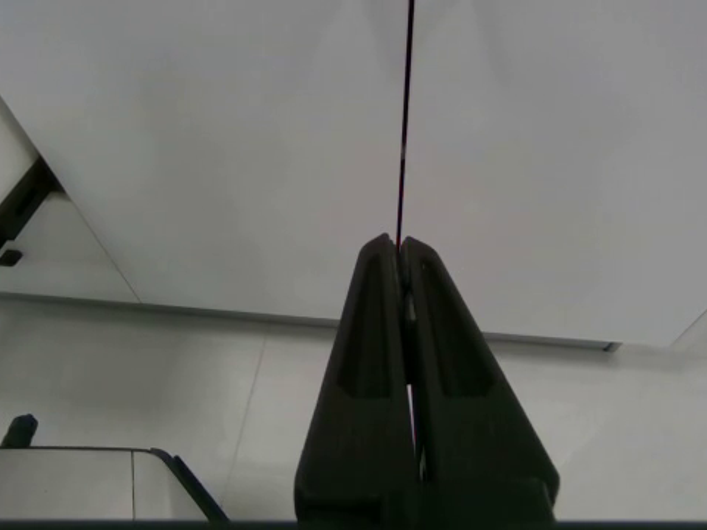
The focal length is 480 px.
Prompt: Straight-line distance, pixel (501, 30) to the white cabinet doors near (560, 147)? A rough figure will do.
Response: 12 centimeters

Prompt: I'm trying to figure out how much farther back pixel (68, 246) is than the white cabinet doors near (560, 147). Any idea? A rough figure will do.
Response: 23 centimeters

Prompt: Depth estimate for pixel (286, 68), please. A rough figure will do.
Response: 38 centimeters

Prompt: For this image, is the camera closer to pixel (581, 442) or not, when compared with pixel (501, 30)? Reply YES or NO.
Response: NO

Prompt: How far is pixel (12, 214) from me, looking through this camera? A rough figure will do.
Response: 50 centimeters

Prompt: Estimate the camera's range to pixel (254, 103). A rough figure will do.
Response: 41 centimeters

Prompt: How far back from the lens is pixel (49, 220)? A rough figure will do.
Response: 58 centimeters

